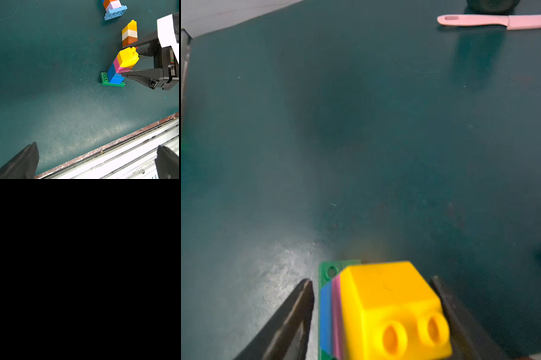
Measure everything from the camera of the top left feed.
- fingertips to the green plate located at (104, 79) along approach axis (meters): 0.220
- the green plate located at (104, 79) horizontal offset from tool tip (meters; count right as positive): 0.016
